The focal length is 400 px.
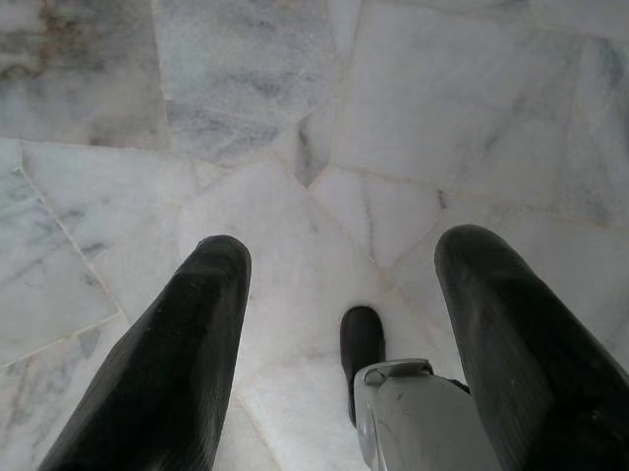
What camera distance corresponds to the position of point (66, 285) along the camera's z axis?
26.18 inches

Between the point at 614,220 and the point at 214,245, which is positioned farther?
the point at 614,220

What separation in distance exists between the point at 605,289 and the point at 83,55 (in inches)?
37.91

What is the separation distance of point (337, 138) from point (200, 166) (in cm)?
23.2

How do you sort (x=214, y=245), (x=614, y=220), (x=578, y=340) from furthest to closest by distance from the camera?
(x=614, y=220)
(x=214, y=245)
(x=578, y=340)

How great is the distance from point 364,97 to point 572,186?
14.61 inches

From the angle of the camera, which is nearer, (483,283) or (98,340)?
(483,283)

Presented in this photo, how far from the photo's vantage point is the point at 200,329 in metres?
0.064

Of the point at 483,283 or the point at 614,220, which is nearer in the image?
the point at 483,283

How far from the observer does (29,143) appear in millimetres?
685

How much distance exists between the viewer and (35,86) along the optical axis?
0.692 m

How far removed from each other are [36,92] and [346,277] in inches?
24.65

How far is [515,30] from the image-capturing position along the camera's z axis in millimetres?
667

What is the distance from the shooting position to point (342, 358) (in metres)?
0.629

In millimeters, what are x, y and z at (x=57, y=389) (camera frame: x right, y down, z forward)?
(-431, 252, 655)

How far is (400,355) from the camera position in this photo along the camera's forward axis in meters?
0.633

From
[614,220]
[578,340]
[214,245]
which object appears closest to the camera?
[578,340]

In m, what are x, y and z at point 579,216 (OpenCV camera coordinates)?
(0.424, -0.033, 0.644)

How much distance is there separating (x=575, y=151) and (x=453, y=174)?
0.677ft

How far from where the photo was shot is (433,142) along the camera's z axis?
0.653m

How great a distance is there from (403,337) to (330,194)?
0.256 m

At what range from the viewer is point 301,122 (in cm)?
66.3

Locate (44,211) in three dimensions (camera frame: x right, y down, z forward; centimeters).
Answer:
(-46.7, -4.3, 67.5)
